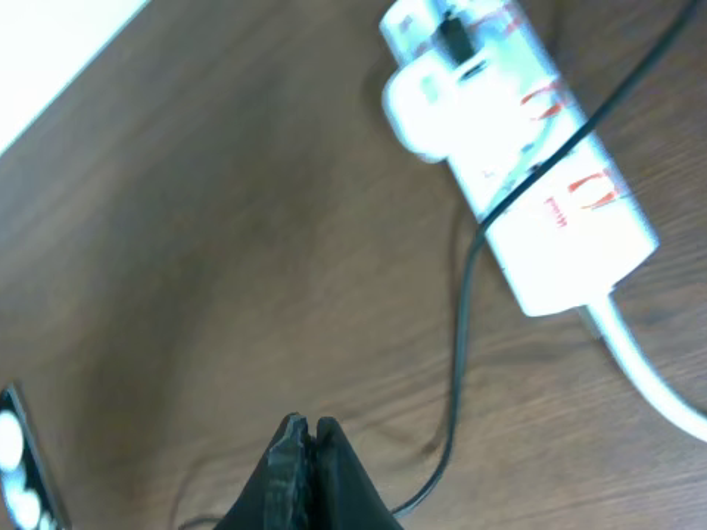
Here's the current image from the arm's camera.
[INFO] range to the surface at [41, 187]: 479 mm
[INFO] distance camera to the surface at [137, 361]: 402 mm
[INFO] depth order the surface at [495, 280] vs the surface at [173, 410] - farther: The surface at [173, 410]
